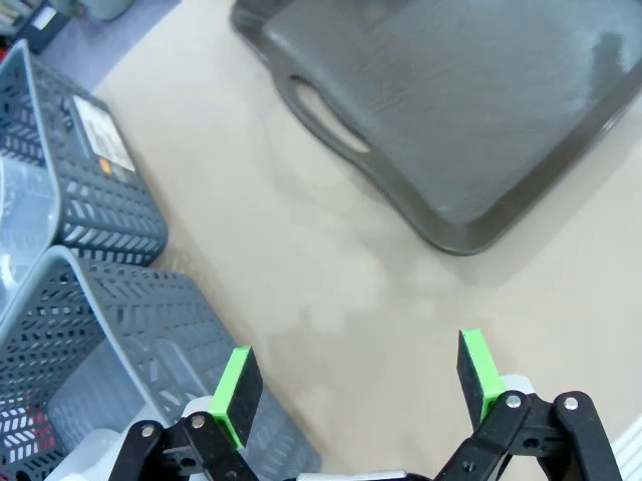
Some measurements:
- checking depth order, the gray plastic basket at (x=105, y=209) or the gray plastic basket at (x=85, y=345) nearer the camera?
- the gray plastic basket at (x=105, y=209)
